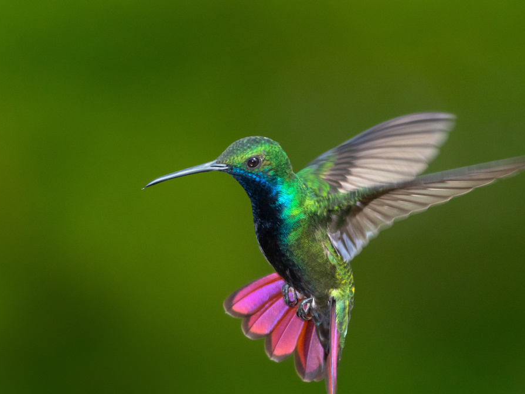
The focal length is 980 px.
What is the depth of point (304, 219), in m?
0.260
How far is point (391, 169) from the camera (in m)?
0.310
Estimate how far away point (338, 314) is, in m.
0.290
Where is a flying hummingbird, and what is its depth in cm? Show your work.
Position in the image: (334, 228)
Edges: (245, 332), (436, 112)
Size in pixels = √((436 − 245)² + (332 − 112)²) = 291 px
True size ≈ 8.4 cm
Distance = focal length × true size / size in pixels = 980 × 8.4 / 291 = 28.3 cm
